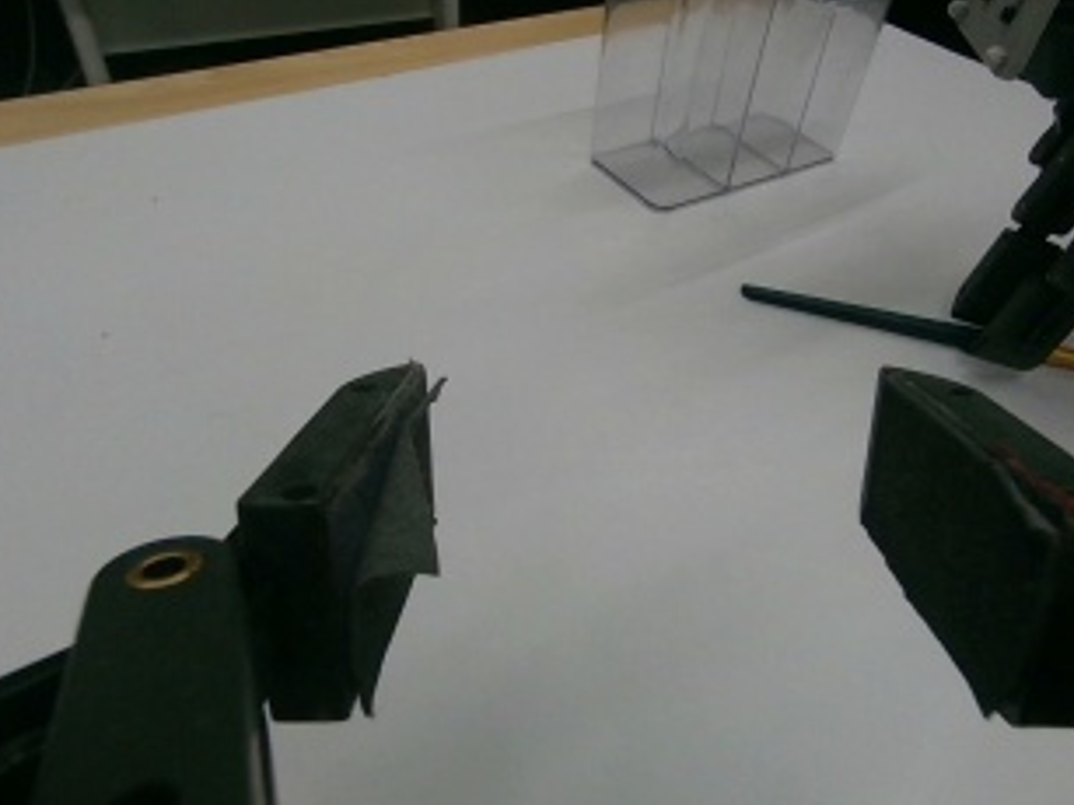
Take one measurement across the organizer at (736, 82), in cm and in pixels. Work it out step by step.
True size ~ 14.1 cm
Opposite edges: (596, 87), (858, 87)
Size in pixels = 858 - 596 = 262 px
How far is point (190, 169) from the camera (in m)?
0.396
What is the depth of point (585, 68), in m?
0.512
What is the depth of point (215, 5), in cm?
131.7
